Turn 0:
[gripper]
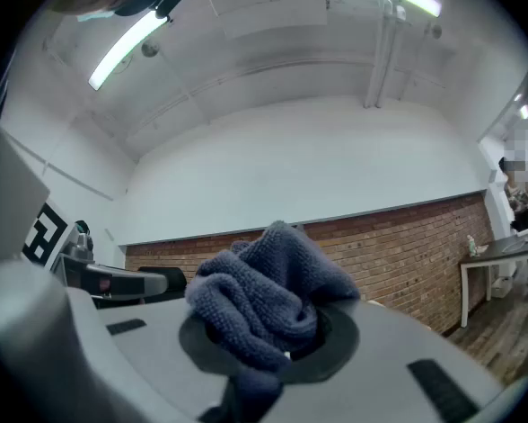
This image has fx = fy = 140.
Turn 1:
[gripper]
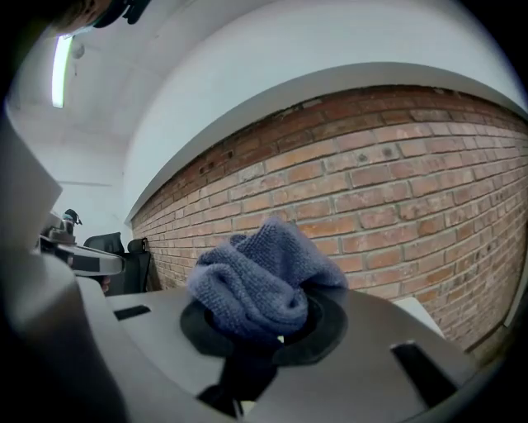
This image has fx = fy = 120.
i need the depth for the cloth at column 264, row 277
Close to 0.2 ft.
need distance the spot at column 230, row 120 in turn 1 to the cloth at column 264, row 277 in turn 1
1.6 ft
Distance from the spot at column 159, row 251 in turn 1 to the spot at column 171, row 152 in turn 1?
About 2.9 ft, straight-line.
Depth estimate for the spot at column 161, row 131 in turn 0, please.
The depth is 6.2 ft.
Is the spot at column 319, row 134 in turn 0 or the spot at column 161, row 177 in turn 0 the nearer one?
The spot at column 319, row 134 in turn 0 sits closer.
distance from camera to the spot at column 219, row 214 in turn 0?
It's 3.9 ft away.
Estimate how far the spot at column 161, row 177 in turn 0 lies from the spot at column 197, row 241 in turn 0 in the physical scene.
The distance is about 3.8 ft.
